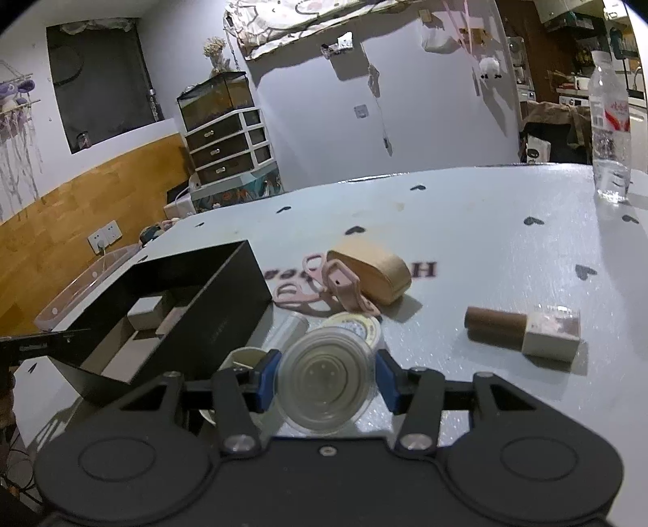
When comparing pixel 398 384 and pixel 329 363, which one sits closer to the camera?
pixel 398 384

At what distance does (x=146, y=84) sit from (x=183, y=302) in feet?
5.671

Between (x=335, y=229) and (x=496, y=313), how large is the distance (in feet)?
0.920

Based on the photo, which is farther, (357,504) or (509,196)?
(509,196)

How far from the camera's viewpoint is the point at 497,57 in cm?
79.7

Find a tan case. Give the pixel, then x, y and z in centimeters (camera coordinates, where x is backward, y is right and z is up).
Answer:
[376, 271], at (-23.6, 3.6, 0.8)

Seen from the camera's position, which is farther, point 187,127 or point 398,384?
point 187,127

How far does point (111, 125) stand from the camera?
1061mm

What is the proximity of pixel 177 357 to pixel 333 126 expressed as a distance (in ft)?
4.188

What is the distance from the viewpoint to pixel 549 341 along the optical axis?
148 mm

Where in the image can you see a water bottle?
(610, 134)

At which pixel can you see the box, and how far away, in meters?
(227,307), 0.237 meters

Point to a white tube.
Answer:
(290,328)

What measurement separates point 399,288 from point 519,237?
0.166 metres

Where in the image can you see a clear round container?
(324,384)

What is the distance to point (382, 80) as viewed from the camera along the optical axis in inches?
40.57

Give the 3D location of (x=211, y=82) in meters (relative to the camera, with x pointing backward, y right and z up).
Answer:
(-1.050, -0.528, 0.881)

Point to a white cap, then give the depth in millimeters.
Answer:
(549, 343), 149 millimeters

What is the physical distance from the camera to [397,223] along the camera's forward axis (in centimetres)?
38.5

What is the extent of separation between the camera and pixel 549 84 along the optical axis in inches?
77.86

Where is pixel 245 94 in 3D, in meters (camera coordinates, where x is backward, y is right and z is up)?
(-1.156, -0.393, 0.858)

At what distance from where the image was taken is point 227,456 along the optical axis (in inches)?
2.02

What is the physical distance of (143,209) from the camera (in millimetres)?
1240
